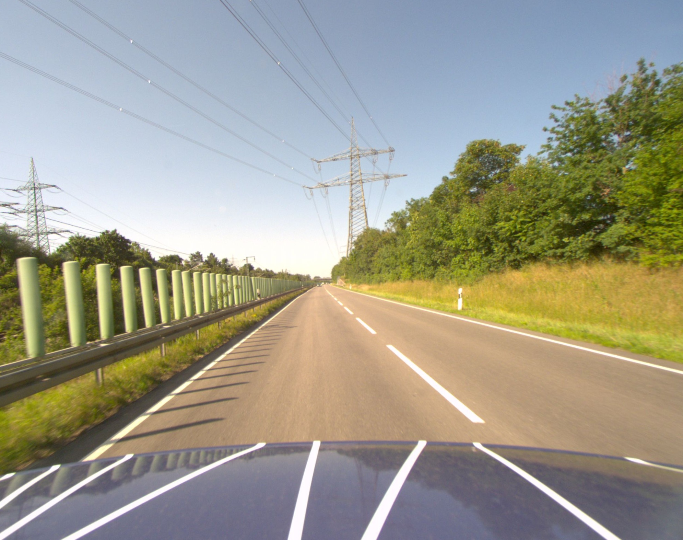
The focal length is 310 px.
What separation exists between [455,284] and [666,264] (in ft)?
42.0

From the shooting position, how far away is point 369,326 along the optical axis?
37.7 ft

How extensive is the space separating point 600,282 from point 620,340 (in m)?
5.56

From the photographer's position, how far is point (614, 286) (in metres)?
11.7

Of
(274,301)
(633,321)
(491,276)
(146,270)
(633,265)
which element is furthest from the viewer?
(146,270)

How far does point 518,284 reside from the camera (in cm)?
1639

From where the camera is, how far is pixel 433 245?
3002 centimetres

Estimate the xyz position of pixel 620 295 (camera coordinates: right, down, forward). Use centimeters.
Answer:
(905, 88, 1096)

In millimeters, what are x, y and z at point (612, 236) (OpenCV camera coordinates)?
(10383, -1244, 13036)

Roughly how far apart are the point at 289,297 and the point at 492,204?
67.7 feet

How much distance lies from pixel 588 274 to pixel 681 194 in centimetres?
409

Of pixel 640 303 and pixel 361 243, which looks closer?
pixel 640 303

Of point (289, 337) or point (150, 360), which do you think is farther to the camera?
point (289, 337)

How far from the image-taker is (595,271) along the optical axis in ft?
43.8

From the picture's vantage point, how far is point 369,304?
21414 mm

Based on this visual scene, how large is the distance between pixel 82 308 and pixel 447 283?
74.1 ft

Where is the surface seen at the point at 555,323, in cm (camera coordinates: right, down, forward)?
(701, 178, 1086)

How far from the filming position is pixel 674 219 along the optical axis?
10.4m

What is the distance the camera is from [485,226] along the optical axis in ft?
62.5

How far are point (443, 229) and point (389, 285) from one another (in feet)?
55.6

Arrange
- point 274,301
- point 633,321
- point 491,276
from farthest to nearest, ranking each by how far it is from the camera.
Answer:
point 274,301, point 491,276, point 633,321

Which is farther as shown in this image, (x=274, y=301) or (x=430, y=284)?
(x=430, y=284)

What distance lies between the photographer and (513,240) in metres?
18.8
